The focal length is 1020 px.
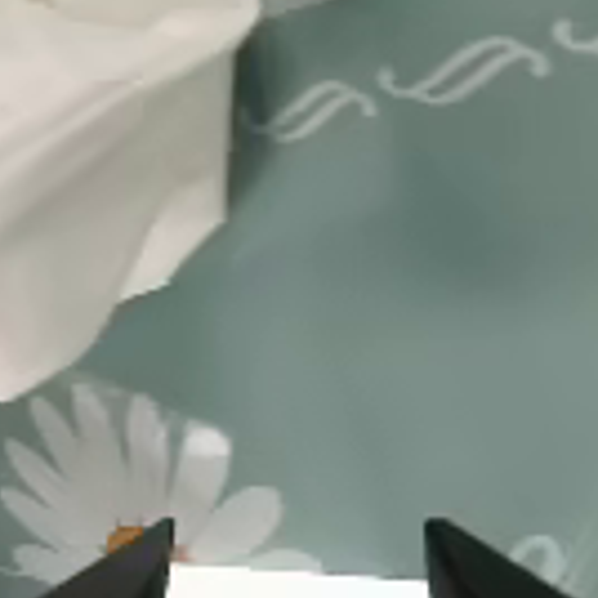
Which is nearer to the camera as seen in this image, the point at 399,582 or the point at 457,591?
the point at 457,591

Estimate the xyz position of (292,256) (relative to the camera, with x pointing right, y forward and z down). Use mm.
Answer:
(-1, 227, -9)

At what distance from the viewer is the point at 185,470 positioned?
269mm

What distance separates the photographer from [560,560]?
0.212 metres

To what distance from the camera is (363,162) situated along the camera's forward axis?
0.209 m

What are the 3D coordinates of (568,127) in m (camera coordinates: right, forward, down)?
(0.048, 0.183, -0.030)

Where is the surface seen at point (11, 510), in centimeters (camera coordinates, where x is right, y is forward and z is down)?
(-9.1, 32.1, 6.7)

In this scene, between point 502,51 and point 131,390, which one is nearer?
point 502,51

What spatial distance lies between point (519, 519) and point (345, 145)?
0.087 metres

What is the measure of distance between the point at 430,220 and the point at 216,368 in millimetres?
74

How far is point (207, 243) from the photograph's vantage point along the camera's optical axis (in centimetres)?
23.9

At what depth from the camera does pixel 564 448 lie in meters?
0.204

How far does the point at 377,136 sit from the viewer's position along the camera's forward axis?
20.5cm

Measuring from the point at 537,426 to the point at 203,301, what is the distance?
0.086 meters

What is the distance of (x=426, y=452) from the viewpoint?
0.223m

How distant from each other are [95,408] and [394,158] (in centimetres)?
12.2

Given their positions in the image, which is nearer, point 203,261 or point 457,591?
point 457,591

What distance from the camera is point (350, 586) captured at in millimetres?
248

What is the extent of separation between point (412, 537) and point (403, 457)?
0.066 feet

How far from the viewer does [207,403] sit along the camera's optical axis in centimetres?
25.7

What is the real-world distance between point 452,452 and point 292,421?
1.65 inches
